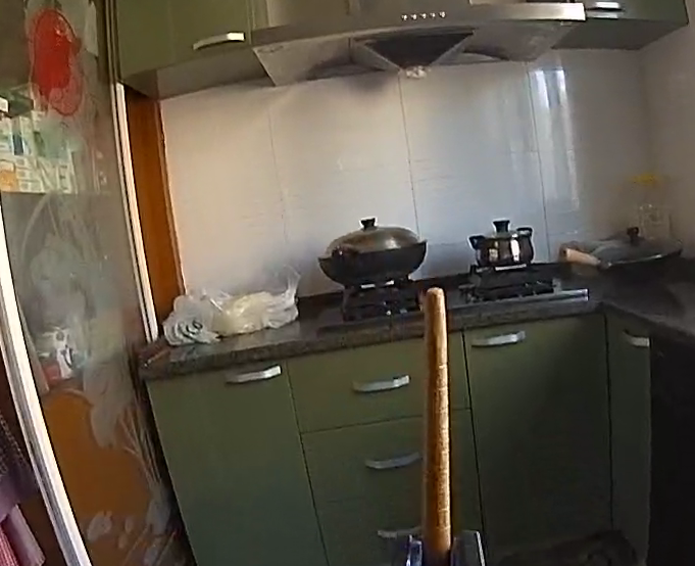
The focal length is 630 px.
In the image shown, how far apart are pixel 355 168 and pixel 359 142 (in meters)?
0.09

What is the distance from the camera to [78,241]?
1465mm

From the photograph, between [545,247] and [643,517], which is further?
[545,247]

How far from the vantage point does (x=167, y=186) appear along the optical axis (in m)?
2.14

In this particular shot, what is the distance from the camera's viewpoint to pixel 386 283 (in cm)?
194.2

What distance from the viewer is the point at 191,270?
7.087 feet

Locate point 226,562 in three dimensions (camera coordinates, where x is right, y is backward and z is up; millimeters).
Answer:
(-384, -1732, -817)

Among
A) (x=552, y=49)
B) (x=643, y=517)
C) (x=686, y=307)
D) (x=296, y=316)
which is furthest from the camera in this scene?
(x=552, y=49)

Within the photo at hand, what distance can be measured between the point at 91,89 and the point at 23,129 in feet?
1.38

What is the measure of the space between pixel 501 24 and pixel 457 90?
0.46m

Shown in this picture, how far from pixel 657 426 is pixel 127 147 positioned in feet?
5.50

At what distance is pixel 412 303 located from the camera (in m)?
1.78

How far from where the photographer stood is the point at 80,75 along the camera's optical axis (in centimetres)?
155.2

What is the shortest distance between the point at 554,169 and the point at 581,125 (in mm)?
199

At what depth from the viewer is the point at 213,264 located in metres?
2.16

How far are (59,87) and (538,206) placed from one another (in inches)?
61.57

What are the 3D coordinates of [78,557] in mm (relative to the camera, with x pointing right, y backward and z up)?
(-563, -1102, -520)

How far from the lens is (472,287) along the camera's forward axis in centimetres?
177.5

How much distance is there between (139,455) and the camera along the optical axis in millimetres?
1585

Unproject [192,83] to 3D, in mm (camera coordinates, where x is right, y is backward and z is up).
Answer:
(-525, -2003, 681)

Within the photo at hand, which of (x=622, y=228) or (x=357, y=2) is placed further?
(x=622, y=228)

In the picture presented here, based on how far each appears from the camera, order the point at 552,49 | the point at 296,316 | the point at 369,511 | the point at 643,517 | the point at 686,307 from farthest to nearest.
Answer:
the point at 552,49 > the point at 296,316 > the point at 369,511 > the point at 643,517 > the point at 686,307

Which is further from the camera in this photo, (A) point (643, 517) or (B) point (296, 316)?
(B) point (296, 316)
